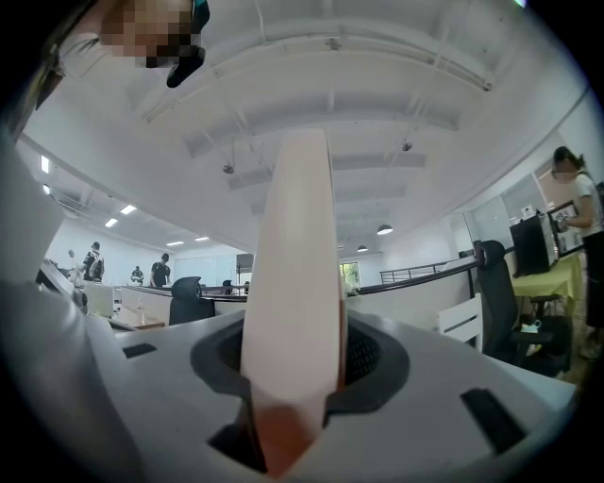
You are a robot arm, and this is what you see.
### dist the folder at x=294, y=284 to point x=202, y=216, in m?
About 3.86m

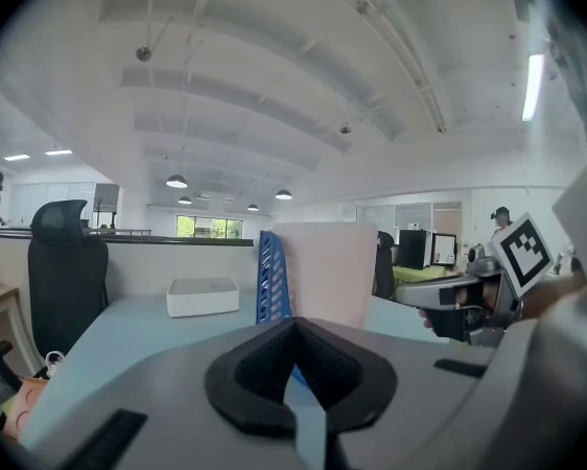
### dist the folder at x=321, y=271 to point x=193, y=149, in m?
About 5.19m

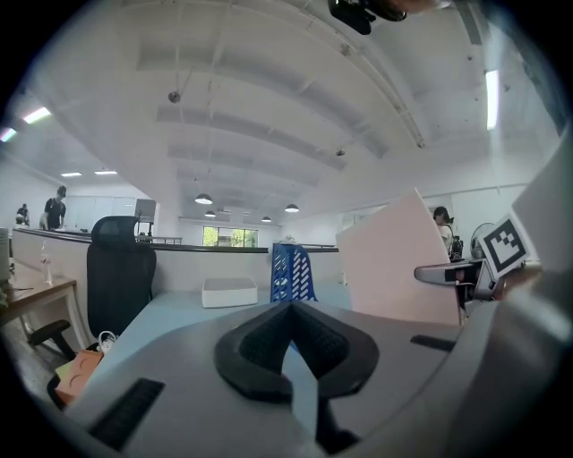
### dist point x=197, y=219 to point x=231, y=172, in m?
About 2.81m

